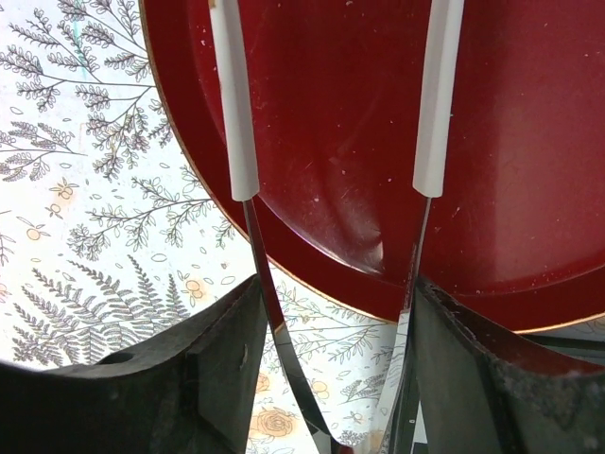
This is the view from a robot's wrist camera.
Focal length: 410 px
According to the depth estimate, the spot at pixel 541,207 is 201 millimetres from the camera.
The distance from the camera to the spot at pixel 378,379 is 268 millimetres.
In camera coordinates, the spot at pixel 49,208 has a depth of 262 millimetres.
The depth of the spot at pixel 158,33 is 187 millimetres.
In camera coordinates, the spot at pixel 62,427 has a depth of 48 millimetres.
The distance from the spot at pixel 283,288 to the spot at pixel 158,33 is 150 millimetres.
